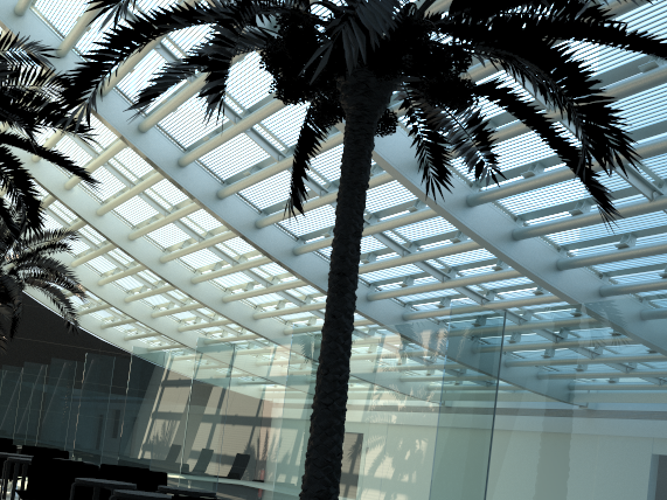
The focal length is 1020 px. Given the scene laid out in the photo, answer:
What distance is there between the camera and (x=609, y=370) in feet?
22.5

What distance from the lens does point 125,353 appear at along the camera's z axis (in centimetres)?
3796

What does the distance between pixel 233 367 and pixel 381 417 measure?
3.94m

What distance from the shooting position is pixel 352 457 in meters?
9.73

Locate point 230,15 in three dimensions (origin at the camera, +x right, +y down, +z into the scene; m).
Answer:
(-0.65, -1.45, 6.68)

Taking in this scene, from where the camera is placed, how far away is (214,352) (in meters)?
12.9

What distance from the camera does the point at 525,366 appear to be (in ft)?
25.2

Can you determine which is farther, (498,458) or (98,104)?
(98,104)

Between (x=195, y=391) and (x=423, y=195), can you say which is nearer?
(x=195, y=391)

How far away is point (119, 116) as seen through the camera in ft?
63.9

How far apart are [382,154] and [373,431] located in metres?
6.19

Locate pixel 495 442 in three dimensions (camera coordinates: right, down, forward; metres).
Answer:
(1.26, 1.49, 7.78)

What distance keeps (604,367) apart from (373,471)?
10.2 ft

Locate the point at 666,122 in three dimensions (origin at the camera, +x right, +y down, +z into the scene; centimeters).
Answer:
(390, -147, 1225)

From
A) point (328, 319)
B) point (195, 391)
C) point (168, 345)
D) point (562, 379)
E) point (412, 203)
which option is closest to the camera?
point (562, 379)

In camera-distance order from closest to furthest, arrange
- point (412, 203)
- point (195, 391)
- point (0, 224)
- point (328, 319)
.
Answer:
point (328, 319), point (195, 391), point (412, 203), point (0, 224)

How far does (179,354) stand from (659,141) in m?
7.21

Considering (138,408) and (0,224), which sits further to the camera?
(0,224)

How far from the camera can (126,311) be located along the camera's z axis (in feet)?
103

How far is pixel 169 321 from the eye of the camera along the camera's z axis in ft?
105

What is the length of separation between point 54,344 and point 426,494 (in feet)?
99.7

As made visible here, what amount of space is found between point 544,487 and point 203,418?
6.39 meters

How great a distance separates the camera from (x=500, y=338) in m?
7.98
